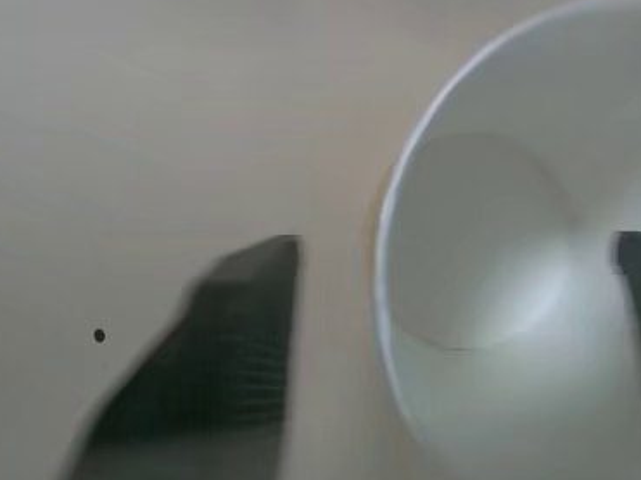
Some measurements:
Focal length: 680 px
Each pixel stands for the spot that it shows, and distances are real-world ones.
Question: How far off is point (520, 237) from point (247, 75)? Say it as you would aloud.
Answer: Eight centimetres

Question: Determine the distance from point (493, 328) to point (126, 92). Say it as you would aloud.
Answer: Ten centimetres

Question: How far off is point (520, 237) from whoever took this picture? Say it as you would aloud.
Answer: Seventeen centimetres

Question: Range to point (493, 328)? Say it as you would aloud.
Answer: Sixteen centimetres

Question: Tell me the distance between point (558, 285) and point (273, 9). Say it as you would aloud.
Answer: Ten centimetres

Question: Depth estimate for point (273, 9), please. Say it as you would aloud.
Answer: Sixteen centimetres

Question: For this image, determine the depth of point (469, 325). Say it as you would aloud.
Answer: Sixteen centimetres

Question: What's the camera depth reading for point (126, 92)? Say it as you would aloud.
Answer: Sixteen centimetres

